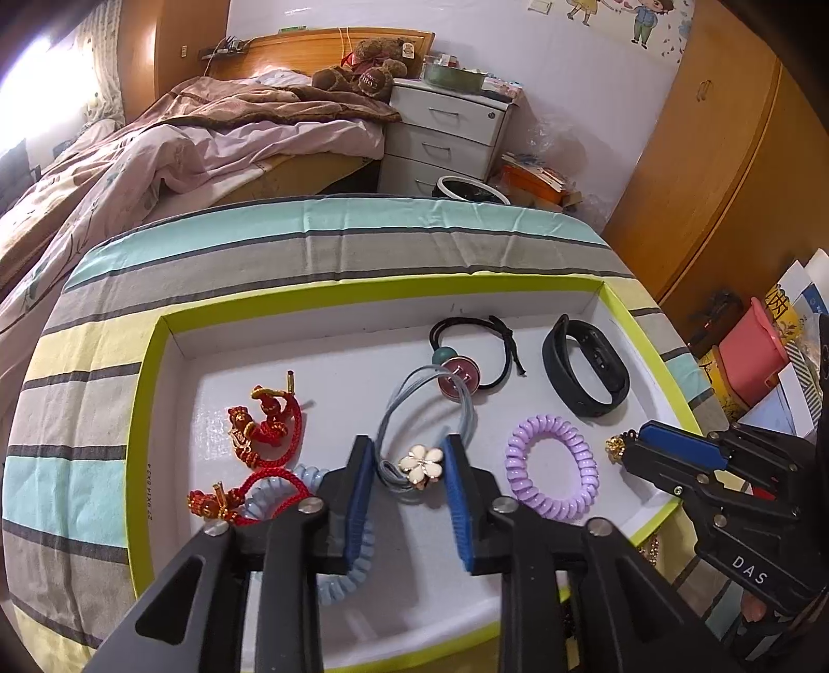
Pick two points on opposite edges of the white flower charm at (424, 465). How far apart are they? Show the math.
Physical size ≈ 1.7 cm
Endpoints: (411, 447), (436, 480)
Size in the image = √((436 - 411)² + (480 - 447)²) = 41 px
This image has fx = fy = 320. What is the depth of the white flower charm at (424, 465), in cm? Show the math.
Distance = focal length · physical size / size in the image = 320 · 1.7 / 41 = 13.3 cm
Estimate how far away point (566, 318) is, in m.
0.180
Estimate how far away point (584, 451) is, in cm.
14.0
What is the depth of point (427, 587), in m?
0.102
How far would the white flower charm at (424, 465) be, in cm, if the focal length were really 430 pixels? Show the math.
Distance = focal length · physical size / size in the image = 430 · 1.7 / 41 = 17.8 cm
